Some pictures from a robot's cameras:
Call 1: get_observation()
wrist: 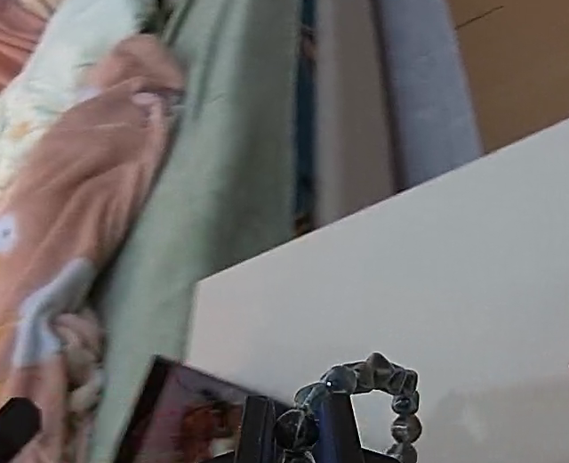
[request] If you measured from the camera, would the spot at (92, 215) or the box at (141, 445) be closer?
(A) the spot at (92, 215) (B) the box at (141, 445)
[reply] (B)
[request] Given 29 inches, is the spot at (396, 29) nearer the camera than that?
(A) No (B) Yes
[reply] (A)
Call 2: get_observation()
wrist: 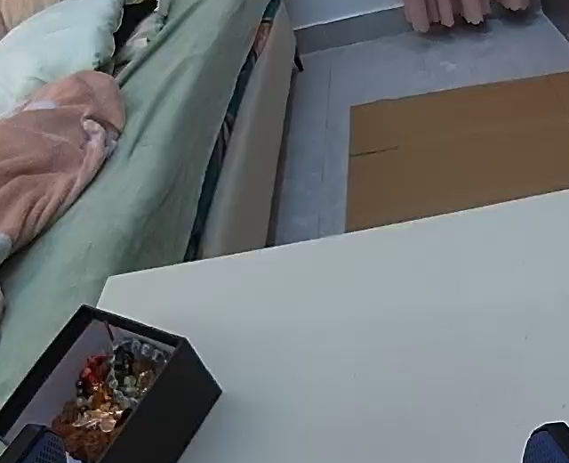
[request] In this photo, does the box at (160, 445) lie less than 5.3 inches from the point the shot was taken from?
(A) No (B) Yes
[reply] (A)
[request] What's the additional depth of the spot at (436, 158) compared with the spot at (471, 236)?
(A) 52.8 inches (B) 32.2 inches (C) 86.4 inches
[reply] (B)
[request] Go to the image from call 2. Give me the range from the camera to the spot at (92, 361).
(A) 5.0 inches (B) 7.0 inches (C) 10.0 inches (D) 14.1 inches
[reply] (D)
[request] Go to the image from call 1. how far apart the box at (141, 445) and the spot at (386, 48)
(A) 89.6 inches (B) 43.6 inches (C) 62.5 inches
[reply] (B)
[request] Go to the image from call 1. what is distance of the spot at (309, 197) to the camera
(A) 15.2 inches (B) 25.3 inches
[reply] (B)
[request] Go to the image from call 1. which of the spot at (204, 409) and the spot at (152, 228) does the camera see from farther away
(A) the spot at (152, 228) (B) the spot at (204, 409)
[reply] (A)
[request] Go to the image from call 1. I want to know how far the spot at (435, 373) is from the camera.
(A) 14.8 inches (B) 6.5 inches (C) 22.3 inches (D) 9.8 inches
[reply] (D)
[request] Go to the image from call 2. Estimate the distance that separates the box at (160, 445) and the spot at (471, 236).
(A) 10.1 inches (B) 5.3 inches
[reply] (A)
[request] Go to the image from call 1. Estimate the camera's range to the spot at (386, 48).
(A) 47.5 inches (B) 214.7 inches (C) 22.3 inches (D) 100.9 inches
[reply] (A)
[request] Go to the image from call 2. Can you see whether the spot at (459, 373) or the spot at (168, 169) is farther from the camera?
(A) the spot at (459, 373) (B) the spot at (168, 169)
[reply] (B)
